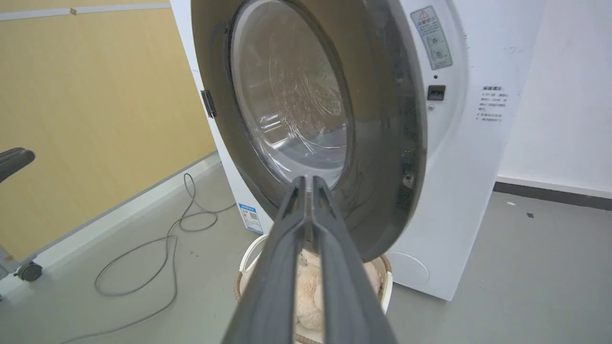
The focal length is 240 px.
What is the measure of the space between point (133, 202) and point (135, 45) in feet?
2.107

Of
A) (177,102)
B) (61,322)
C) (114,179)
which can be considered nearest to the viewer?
(61,322)

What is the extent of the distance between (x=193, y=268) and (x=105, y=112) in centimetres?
66.7

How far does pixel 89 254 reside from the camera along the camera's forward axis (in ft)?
2.735

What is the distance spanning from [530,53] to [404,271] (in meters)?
0.458

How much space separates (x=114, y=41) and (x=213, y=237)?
806 mm

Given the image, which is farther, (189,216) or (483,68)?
(189,216)

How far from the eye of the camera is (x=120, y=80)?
34.11 inches

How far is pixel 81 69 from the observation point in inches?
30.06

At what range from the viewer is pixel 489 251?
637 millimetres

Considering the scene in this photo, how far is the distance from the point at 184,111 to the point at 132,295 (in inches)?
30.85

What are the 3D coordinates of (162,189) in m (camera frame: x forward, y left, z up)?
(1.097, 0.676, -0.087)

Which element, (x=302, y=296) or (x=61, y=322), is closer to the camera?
(x=302, y=296)

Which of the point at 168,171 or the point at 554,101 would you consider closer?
the point at 554,101

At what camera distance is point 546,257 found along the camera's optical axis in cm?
59.3

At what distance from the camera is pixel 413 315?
528mm

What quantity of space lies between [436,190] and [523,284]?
42.3 centimetres

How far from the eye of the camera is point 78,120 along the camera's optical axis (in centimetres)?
78.5

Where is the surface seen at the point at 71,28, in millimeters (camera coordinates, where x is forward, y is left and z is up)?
(719, 773, 472)

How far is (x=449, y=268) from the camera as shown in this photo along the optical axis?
0.466 meters

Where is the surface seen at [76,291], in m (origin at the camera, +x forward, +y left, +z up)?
(0.695, 0.720, -0.380)

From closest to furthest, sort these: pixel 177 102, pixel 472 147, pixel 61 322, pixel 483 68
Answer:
pixel 483 68 → pixel 472 147 → pixel 61 322 → pixel 177 102

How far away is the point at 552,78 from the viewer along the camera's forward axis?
1.973 ft
